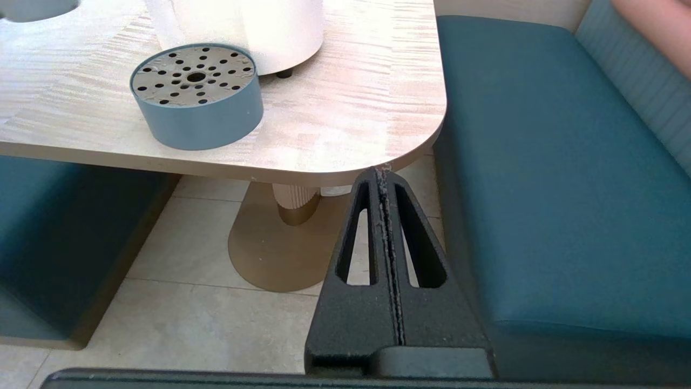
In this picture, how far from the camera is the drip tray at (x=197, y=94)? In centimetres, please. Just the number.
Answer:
31.9
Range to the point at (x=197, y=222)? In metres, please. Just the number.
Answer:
1.187
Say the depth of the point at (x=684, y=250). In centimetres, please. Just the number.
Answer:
61.4
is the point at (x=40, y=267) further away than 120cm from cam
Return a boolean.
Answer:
false
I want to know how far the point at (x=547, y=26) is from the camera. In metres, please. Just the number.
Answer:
1.196
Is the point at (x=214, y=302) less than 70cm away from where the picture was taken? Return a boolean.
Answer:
false
